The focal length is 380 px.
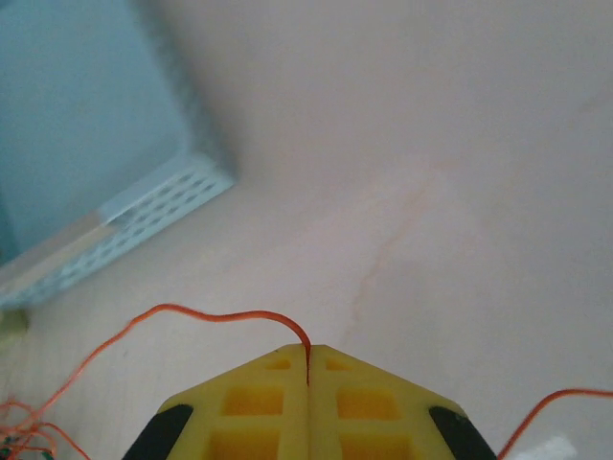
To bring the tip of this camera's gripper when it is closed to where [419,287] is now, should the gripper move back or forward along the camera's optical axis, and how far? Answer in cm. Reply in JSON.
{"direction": "forward", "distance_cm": 13.8}

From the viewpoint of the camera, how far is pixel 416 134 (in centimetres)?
24.4

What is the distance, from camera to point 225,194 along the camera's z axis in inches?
10.67

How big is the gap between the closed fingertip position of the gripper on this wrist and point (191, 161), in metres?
0.13

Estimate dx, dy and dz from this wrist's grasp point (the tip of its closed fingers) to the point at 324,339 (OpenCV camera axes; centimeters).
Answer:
(1.1, 3.7, 14.7)

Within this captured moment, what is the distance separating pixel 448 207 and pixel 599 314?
100 millimetres

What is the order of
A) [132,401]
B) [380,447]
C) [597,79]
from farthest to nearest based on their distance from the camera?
[132,401] > [597,79] > [380,447]

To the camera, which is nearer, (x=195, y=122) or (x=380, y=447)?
(x=380, y=447)

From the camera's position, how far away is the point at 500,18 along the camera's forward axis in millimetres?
240

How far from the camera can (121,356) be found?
0.28m

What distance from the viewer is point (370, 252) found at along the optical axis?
9.51 inches

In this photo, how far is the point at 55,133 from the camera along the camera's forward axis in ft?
1.02

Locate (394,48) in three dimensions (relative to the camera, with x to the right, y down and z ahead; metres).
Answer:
(0.061, -0.123, 0.254)

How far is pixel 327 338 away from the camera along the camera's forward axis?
0.791ft

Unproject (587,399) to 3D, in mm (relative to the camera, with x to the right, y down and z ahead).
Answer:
(154, 92, 204)

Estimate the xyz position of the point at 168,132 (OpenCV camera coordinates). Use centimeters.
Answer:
(-10.4, -7.4, 28.6)

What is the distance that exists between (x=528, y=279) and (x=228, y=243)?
191 mm

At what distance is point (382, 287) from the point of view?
237mm

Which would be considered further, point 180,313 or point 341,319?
point 180,313

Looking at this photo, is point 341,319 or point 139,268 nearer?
point 341,319

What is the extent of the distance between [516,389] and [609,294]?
74 mm

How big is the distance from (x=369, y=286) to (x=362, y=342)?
0.116 ft

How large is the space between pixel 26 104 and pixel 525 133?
1.279 feet

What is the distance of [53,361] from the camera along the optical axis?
0.945 feet

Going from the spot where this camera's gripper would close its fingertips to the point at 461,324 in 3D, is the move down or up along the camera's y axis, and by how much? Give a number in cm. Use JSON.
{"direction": "down", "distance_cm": 2.3}

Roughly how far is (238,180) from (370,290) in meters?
0.12

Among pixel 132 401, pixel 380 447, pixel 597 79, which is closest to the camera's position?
pixel 380 447
